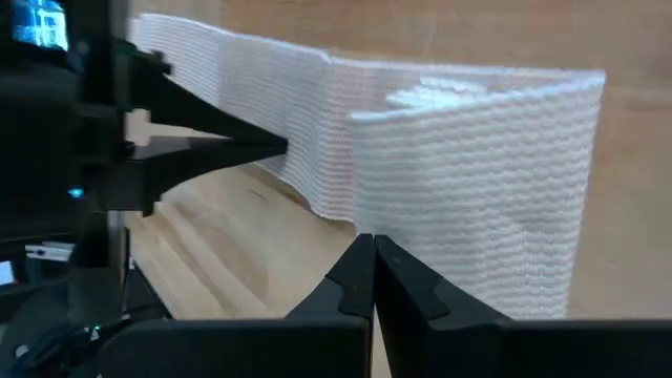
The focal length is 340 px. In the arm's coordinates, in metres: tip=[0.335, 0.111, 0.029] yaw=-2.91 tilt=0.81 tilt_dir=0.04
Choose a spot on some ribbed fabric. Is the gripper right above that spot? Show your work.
Ribbed fabric: at (439, 151)
Where the gripper would land: (439, 221)
Gap right in the picture ~ 0.010 m
Gap up in the picture ~ 0.030 m
Picture right, in the arm's axes = (cos(yaw), sin(yaw)) = (cos(-2.91), sin(-2.91)) = (-0.973, -0.230)
Picture up, in the arm's axes = (-sin(yaw), cos(yaw)) = (0.230, -0.973)
Move = gap right * picture right + gap up * picture up = 0.010 * (-0.973, -0.230) + 0.030 * (0.230, -0.973) = (-0.003, -0.031) m
Goal = tip + move = (0.335, 0.111) + (-0.003, -0.031) = (0.332, 0.080) m
Length of the move = sqrt((-0.003)**2 + (-0.031)**2) = 0.031 m
Lined up (within 0.02 m)? 0.031 >= 0.02, so no
